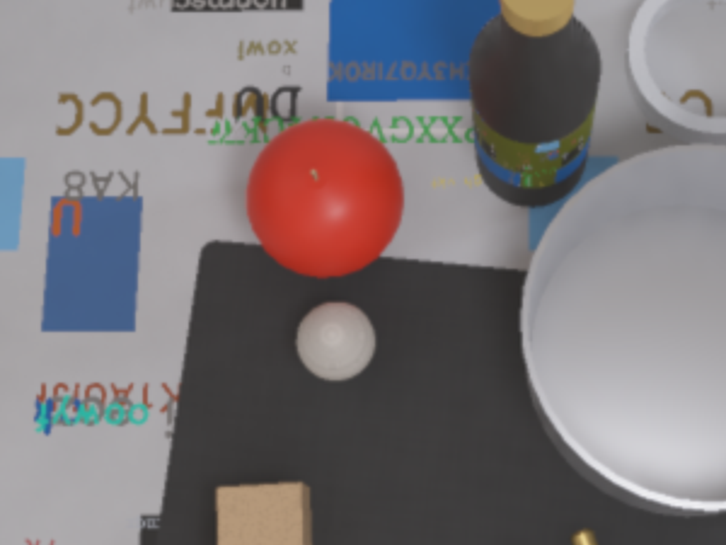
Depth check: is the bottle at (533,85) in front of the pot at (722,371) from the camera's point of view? yes
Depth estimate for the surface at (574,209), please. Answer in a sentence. It's about 72.6 cm away.
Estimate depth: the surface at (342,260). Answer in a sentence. It's roughly 76.4 cm from the lens.
